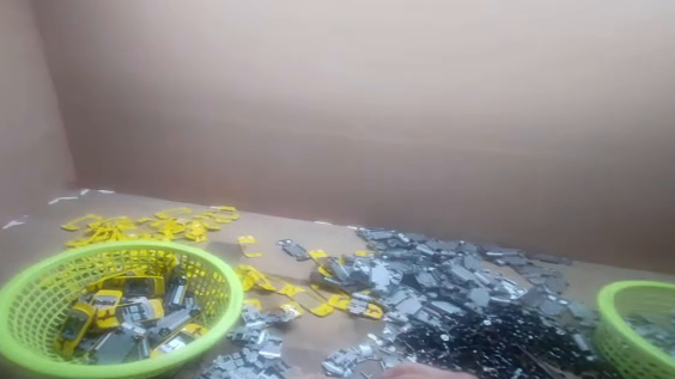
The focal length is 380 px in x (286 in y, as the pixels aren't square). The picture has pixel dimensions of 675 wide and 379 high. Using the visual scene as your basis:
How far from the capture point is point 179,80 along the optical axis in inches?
24.36

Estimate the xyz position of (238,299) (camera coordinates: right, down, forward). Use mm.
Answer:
(-92, 139, 330)

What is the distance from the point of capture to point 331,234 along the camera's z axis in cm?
65.9

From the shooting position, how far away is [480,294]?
0.508 metres

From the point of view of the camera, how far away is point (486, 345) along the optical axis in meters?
0.428

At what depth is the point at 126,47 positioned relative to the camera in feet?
1.966

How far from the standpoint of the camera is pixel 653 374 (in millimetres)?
391

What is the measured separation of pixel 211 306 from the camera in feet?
1.289

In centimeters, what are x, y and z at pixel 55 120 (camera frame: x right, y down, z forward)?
(-47.4, -15.9, 60.0)

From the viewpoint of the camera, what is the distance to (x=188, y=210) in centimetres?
65.7

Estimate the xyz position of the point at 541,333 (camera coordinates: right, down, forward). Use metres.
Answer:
(0.241, 0.232, 0.472)

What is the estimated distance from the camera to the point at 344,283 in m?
0.495
